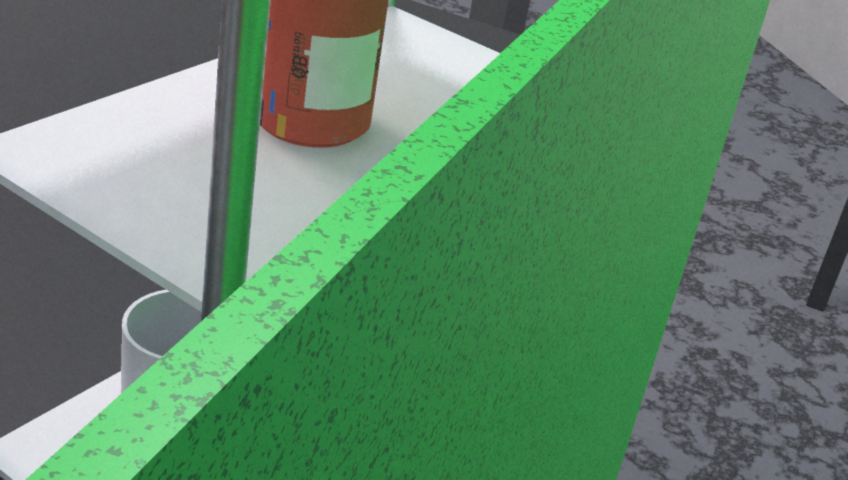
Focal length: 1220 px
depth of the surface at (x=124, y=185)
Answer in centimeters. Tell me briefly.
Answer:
Somewhere near 71.0 cm.
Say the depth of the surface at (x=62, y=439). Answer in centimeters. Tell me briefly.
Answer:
86.7 cm.
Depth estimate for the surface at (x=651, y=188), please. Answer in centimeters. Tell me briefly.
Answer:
Its depth is about 103.7 cm.
